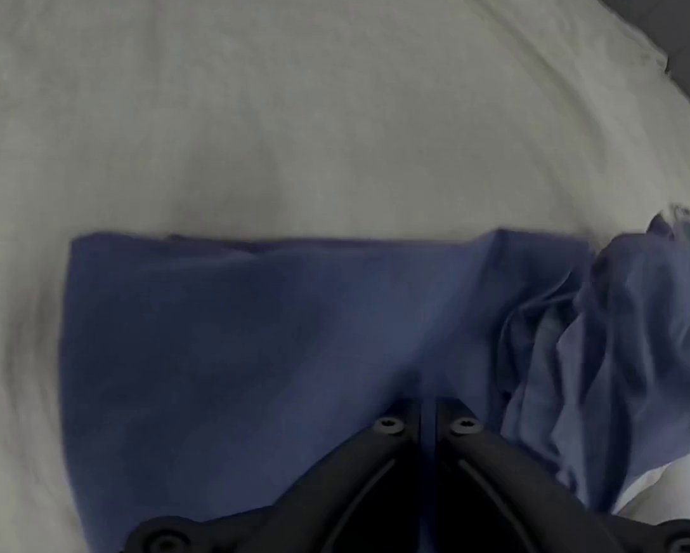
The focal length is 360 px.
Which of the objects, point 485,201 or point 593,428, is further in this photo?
point 485,201

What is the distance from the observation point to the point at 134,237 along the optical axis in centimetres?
12.7

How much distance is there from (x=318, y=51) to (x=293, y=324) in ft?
0.532

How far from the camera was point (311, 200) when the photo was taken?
159 mm

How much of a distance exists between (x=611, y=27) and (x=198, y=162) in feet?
2.665

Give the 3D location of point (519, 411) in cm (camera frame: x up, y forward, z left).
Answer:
(-6.0, 13.6, -7.2)

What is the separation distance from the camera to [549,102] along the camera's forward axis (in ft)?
0.868

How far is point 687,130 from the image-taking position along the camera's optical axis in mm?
402

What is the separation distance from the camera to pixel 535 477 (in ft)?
0.205

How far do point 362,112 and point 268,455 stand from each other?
171 mm

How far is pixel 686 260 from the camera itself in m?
0.163

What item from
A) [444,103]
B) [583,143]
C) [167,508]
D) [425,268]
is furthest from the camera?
[583,143]

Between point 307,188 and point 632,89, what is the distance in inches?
21.09

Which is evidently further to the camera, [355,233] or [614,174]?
[614,174]

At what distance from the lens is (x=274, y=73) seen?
0.175 m

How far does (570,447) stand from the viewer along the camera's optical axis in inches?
5.07

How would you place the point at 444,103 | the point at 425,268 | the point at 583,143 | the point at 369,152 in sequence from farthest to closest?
the point at 583,143
the point at 444,103
the point at 369,152
the point at 425,268

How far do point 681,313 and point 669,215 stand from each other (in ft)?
0.774

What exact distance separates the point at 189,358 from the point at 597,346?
7.02 inches

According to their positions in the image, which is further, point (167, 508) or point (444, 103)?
point (444, 103)

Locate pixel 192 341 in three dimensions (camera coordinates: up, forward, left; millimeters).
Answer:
(-23, 123, 55)

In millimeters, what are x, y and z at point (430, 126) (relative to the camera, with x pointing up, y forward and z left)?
(90, 200, -49)

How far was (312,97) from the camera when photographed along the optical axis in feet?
0.584
